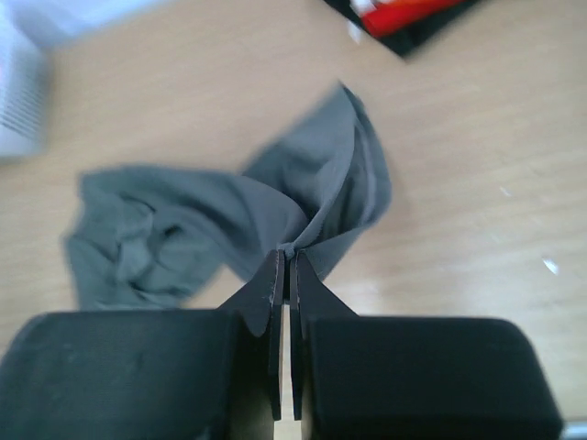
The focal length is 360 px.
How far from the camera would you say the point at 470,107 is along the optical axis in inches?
17.06

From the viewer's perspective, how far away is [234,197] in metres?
0.452

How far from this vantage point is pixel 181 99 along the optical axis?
567mm

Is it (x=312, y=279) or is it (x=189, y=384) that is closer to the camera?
(x=189, y=384)

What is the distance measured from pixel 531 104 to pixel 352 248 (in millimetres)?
268

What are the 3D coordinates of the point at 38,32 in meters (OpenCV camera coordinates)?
(-0.471, -0.343, 0.652)

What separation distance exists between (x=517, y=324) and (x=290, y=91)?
40.5 cm

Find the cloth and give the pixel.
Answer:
(316,215)

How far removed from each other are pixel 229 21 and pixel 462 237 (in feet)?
1.565

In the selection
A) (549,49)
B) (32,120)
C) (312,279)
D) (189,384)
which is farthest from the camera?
(32,120)

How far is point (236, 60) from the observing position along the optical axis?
55.0 centimetres

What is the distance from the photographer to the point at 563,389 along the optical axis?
1.172 feet

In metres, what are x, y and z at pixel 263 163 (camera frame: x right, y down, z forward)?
(-0.040, -0.073, 0.467)

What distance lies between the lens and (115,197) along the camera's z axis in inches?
20.74

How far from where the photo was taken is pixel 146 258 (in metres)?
0.487

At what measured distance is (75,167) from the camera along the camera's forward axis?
1.978 ft

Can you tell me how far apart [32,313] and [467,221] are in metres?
0.658

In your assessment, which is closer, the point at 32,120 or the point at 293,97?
the point at 293,97
